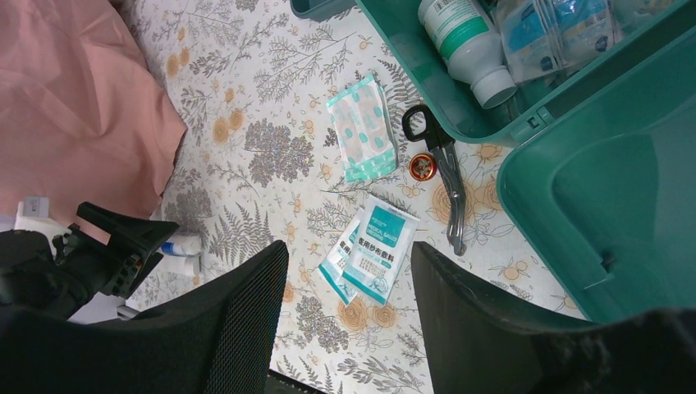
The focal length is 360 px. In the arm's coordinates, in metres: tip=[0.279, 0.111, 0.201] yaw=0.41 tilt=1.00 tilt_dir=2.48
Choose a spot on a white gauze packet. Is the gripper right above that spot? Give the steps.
White gauze packet: at (387, 226)
Spot straight below the gripper: (486, 213)
Gap right in the picture ≈ -0.094 m
Gap up in the picture ≈ -0.017 m
Picture right, in the arm's axes = (cos(yaw), sin(yaw)) = (cos(0.41), sin(0.41)) = (0.917, 0.399)
Picture up, in the arm's axes = (-sin(yaw), cos(yaw)) = (-0.399, 0.917)
Move = gap right × picture right + gap up × picture up = -0.094 × (0.917, 0.399) + (-0.017) × (-0.399, 0.917) = (-0.079, -0.053) m
Target = tip + move = (0.279, 0.111) + (-0.079, -0.053) = (0.200, 0.058) m
Distance to move = √((-0.079)² + (-0.053)²) = 0.095 m
Lined up (within 0.02 m)? 0.095 ≥ 0.02, so no
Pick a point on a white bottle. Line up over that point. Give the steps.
White bottle: at (455, 20)
Spot straight below the gripper: (486, 213)
Gap right in the picture ≈ -0.010 m
Gap up in the picture ≈ 0.148 m
Picture right, in the arm's axes = (cos(yaw), sin(yaw)) = (cos(0.41), sin(0.41)) = (0.917, 0.399)
Picture up, in the arm's axes = (-sin(yaw), cos(yaw)) = (-0.399, 0.917)
Move = gap right × picture right + gap up × picture up = -0.010 × (0.917, 0.399) + 0.148 × (-0.399, 0.917) = (-0.068, 0.132) m
Target = tip + move = (0.279, 0.111) + (-0.068, 0.132) = (0.211, 0.243) m
Distance to move = √((-0.068)² + 0.132²) = 0.148 m
Lined up to begin with (within 0.02 m)? 0.148 ≥ 0.02, so no
